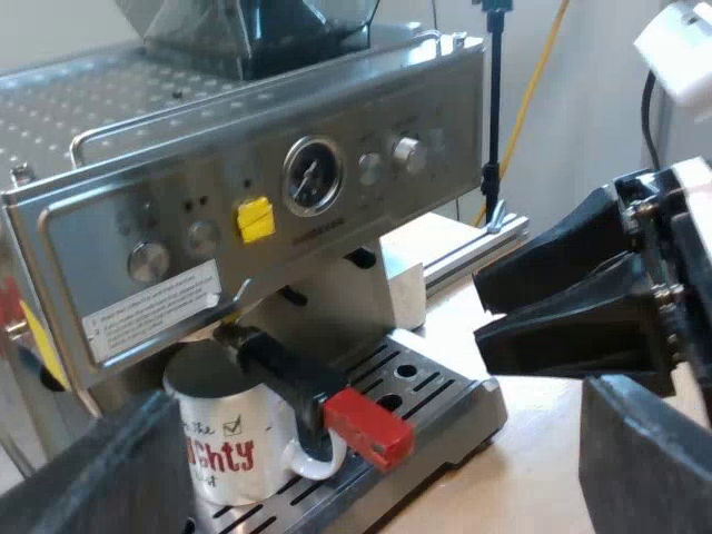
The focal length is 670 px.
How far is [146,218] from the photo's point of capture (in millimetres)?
313

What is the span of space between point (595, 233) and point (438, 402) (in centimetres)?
27.3

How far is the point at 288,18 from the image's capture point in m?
0.41

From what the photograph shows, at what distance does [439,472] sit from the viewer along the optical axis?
554 mm

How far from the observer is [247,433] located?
1.437ft

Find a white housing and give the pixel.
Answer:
[699, 184]

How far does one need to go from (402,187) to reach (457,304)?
35.8cm

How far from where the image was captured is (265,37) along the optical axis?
15.63 inches

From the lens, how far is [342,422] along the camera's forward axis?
1.085 feet

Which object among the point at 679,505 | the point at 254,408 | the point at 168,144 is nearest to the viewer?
the point at 679,505

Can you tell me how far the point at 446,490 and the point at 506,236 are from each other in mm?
413

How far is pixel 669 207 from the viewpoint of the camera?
0.26 meters

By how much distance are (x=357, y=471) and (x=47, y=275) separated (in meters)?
0.27

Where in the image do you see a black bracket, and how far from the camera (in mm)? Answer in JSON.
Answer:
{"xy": [640, 239], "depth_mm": 275}

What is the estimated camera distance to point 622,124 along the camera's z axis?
4.194 ft

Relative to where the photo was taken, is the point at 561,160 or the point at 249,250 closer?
the point at 249,250

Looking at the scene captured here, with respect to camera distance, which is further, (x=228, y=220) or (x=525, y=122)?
(x=525, y=122)

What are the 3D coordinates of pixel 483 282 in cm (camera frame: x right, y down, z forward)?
(6.0, -0.1, 33.9)

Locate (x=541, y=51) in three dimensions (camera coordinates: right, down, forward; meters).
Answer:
(0.347, -0.457, 1.338)
